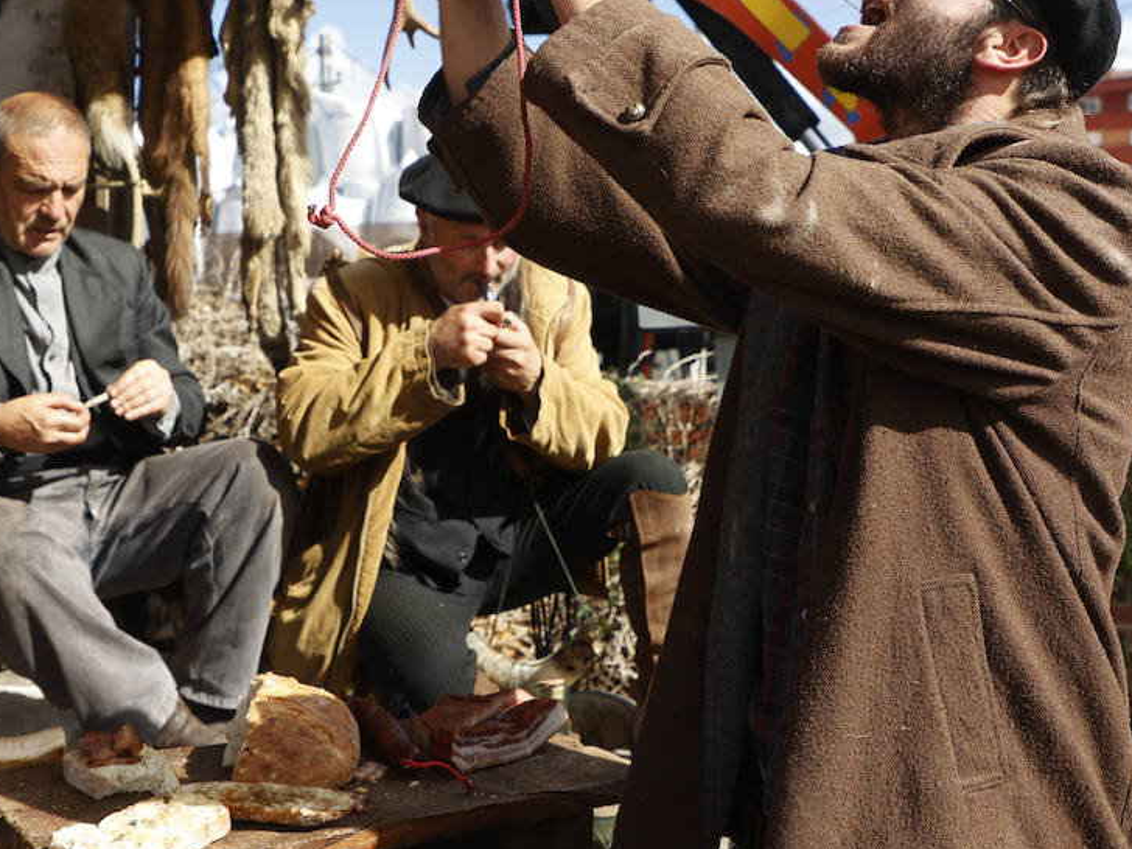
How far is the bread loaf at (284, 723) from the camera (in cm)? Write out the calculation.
Opposite edges: (223, 752), (360, 752)
Physical span ≈ 25.2 cm
Span in the image = 360 - 223 = 137 px
Focal length ≈ 1390 px
Distance = focal length × physical span / span in the image = 1390 × 25.2 / 137 = 255.7 cm
